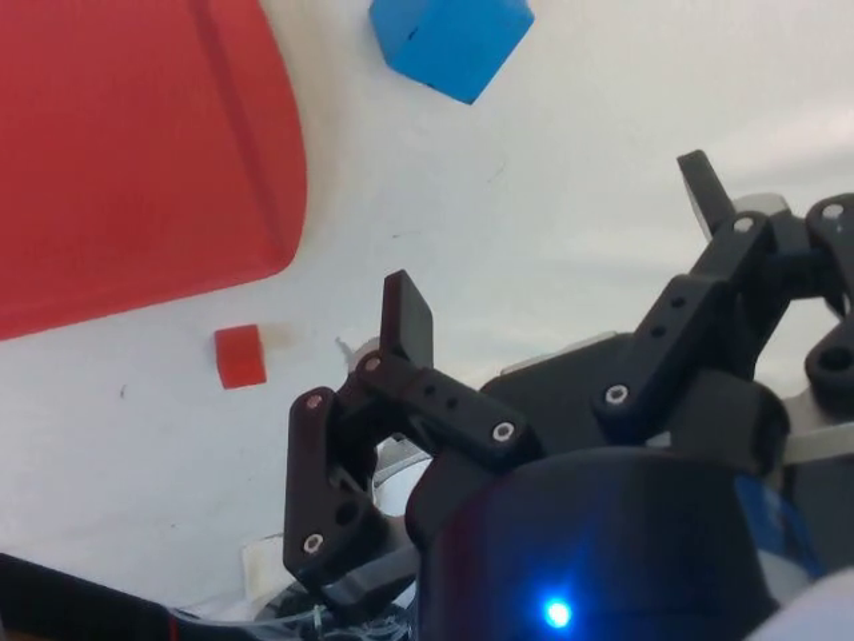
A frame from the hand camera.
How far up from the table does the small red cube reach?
approximately 1.2 inches

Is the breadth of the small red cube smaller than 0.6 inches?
no

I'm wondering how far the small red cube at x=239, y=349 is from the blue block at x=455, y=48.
approximately 10.5 inches

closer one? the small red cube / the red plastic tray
the red plastic tray

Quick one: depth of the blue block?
approximately 14.2 inches

